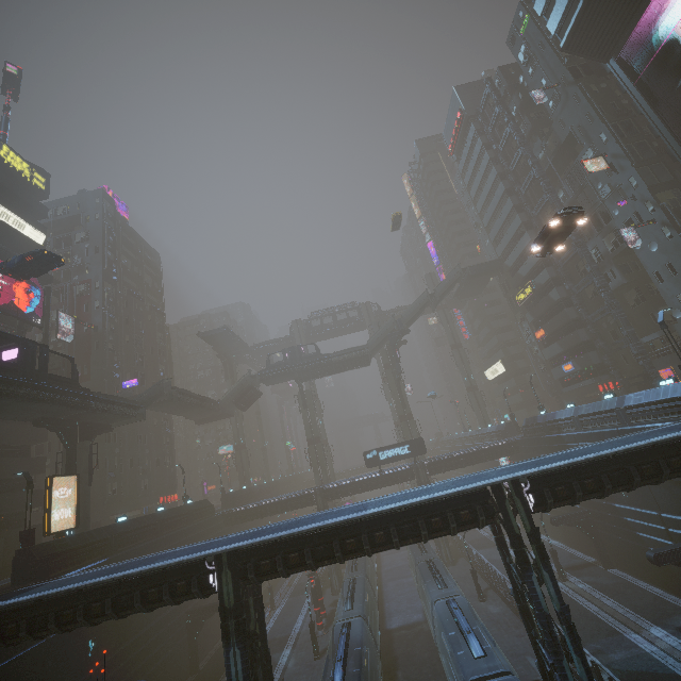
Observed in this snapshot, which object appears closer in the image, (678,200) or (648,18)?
(678,200)

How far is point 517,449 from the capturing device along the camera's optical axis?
144 ft

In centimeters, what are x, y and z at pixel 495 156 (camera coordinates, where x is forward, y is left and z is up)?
(5131, -2333, 2766)

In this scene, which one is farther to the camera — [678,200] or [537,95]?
[537,95]

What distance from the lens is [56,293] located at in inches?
1877

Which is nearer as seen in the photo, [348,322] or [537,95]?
[537,95]

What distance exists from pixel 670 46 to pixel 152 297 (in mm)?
78458

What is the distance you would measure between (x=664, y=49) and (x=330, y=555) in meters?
54.9

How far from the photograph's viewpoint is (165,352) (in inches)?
2344

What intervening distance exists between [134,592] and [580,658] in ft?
64.3

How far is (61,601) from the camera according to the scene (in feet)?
50.8

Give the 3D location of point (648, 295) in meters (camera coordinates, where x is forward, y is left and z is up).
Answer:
(36.41, -32.94, 4.84)

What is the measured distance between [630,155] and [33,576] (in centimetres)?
5791

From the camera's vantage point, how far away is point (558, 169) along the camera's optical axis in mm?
44406

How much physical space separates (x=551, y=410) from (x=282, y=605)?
54717mm

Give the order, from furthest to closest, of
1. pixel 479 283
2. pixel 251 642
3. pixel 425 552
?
pixel 479 283, pixel 425 552, pixel 251 642

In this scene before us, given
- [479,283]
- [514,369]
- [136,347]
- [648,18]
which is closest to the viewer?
[648,18]

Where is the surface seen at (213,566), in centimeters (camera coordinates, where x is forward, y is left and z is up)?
(1603, 599, -1065)

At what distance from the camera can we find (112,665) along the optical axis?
75.8ft

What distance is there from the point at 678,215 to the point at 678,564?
2877cm

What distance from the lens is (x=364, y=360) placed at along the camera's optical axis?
54.6 meters

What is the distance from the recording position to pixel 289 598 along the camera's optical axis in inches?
1710

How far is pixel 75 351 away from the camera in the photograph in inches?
1747
